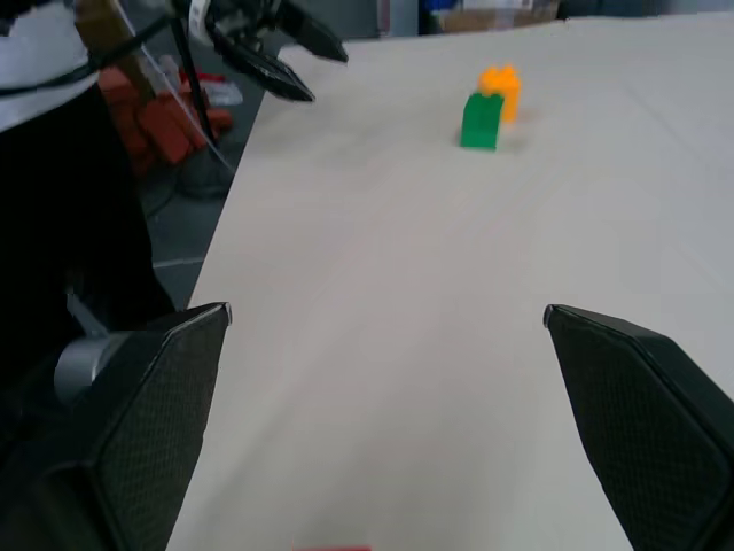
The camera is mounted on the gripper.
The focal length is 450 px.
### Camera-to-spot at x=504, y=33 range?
Approximately 64 centimetres.

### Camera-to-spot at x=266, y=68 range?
Approximately 37 centimetres.

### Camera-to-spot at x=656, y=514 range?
Approximately 6 centimetres.

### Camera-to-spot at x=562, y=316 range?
Approximately 9 centimetres.

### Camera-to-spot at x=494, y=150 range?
Approximately 41 centimetres.

